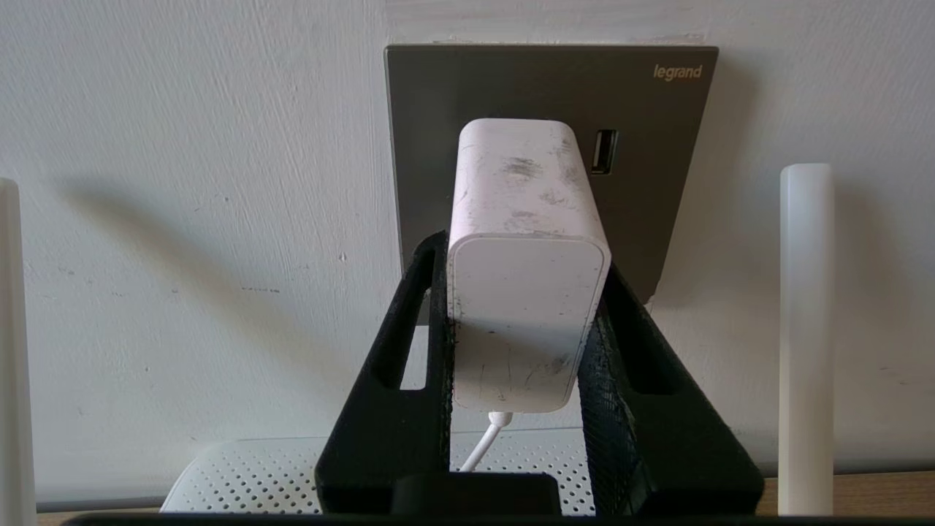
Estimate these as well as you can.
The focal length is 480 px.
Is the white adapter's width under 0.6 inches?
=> No.
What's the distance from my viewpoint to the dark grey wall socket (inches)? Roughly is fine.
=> 5 inches or so.
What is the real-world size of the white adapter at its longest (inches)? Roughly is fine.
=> About 3 inches, I think.
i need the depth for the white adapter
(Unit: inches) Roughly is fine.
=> Somewhere near 4 inches.
